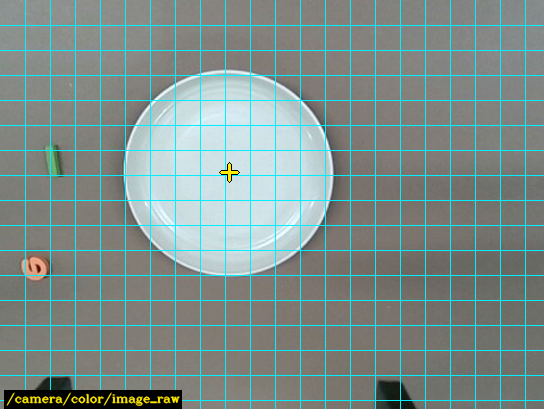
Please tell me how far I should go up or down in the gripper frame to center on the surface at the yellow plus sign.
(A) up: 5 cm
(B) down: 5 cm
(A)
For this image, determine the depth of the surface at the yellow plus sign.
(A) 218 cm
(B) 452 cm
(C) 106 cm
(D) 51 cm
(D)
